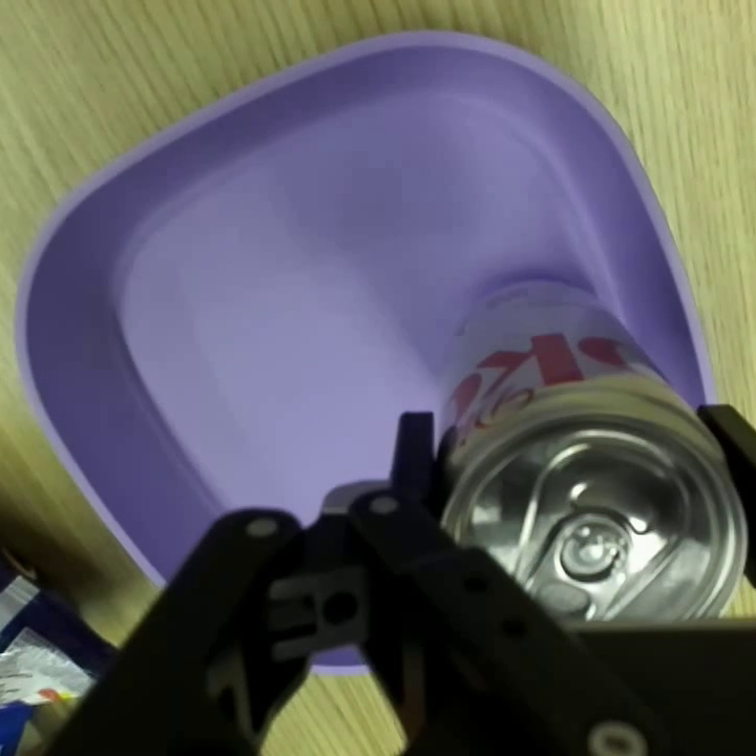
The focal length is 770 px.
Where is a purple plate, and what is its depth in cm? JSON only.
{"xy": [263, 266], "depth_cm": 23.4}
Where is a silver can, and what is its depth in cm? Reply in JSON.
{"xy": [593, 500], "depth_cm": 13.7}
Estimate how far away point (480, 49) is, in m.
0.19
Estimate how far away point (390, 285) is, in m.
0.24
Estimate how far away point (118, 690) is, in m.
0.08
